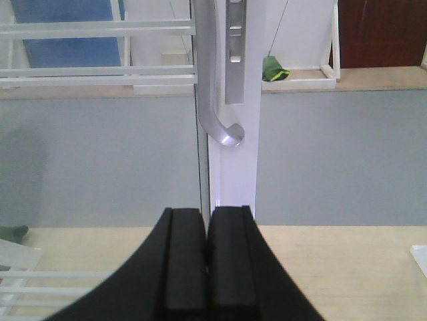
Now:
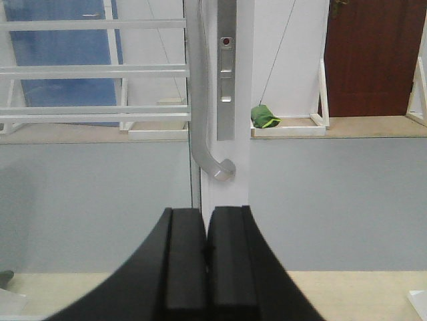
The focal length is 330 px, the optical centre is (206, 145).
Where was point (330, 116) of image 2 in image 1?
[341, 67]
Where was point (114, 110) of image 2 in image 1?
[117, 71]
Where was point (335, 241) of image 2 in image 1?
[340, 195]
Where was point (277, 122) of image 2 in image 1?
[286, 74]
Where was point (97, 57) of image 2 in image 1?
[97, 13]
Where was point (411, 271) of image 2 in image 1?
[413, 225]
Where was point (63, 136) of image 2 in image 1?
[66, 97]
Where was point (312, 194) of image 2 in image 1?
[319, 149]
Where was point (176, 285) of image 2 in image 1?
on the gripper
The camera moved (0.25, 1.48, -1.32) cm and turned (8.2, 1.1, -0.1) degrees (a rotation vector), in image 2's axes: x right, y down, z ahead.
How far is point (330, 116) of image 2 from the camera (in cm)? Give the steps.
Same point in image 1: (341, 67)
Lens distortion: small
Without the rotation = (341, 67) rotated by (-8.2, -1.1, 0.1) degrees = (331, 116)
Parallax in x = 331 − 330 = 1 px, too small to triangulate
Estimated depth ≈ 319.8 cm
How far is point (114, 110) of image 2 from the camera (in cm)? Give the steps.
Same point in image 1: (117, 71)
Lens distortion: small
Without the rotation = (117, 71) rotated by (-8.2, -1.1, 0.1) degrees = (112, 119)
Parallax in y = 119 − 110 = 9 px, too small to triangulate
Estimated depth ≈ 51.0 cm
